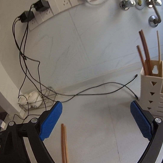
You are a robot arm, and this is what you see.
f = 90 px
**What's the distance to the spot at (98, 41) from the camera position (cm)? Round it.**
38

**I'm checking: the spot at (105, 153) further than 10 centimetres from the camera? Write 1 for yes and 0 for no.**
1

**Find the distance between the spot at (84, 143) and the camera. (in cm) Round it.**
27

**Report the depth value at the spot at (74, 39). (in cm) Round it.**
38

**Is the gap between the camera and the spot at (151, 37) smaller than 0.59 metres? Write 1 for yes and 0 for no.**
1

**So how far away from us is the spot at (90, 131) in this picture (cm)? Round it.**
30

